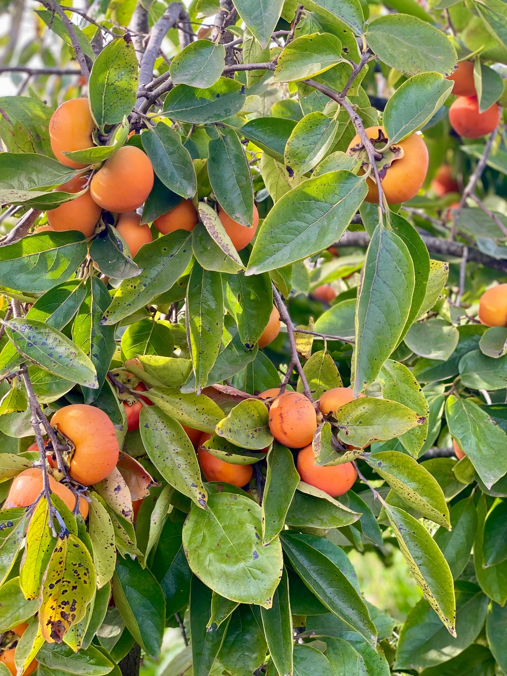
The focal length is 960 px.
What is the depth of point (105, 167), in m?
0.851
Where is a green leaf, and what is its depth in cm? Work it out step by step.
Pixel: (381, 305)
Edges: (355, 395), (393, 233)
Size in pixels = √((393 - 355)² + (395 - 233)²) = 166 px
Physical size ≈ 14.0 cm
Distance = focal length × physical size / size in pixels = 960 × 14.0 / 166 = 81.0 cm
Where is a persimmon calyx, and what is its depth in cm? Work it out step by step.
Pixel: (380, 153)
Edges: (347, 151), (404, 155)
Size in pixels = √((404 - 347)² + (155 - 151)²) = 57 px
Physical size ≈ 5.3 cm
Distance = focal length × physical size / size in pixels = 960 × 5.3 / 57 = 89.3 cm
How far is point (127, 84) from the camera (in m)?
0.866
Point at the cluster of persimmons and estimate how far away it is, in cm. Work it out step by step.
Pixel: (118, 187)
Edges: (51, 142), (239, 250)
Size in pixels = √((239 - 51)² + (250 - 142)²) = 217 px
Physical size ≈ 19.8 cm
Distance = focal length × physical size / size in pixels = 960 × 19.8 / 217 = 87.6 cm
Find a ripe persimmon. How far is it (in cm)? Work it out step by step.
Pixel: (399, 168)
Edges: (366, 129), (416, 194)
Size in pixels = √((416 - 366)² + (194 - 129)²) = 82 px
Physical size ≈ 7.6 cm
Distance = focal length × physical size / size in pixels = 960 × 7.6 / 82 = 89.0 cm
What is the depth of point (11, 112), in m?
0.928
